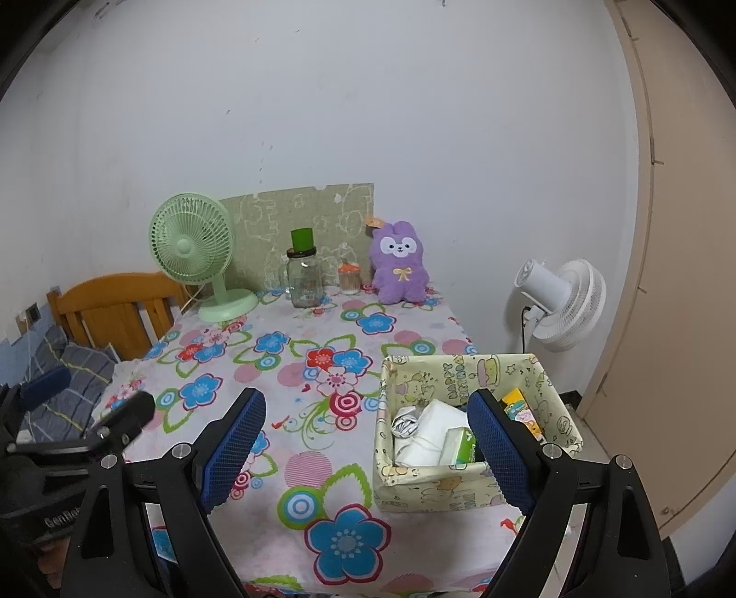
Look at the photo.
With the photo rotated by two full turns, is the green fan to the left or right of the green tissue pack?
Left
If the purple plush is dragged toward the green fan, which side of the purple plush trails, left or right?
Right
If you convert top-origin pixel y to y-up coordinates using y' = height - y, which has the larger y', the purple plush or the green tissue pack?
The purple plush
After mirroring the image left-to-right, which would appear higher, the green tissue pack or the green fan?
The green fan
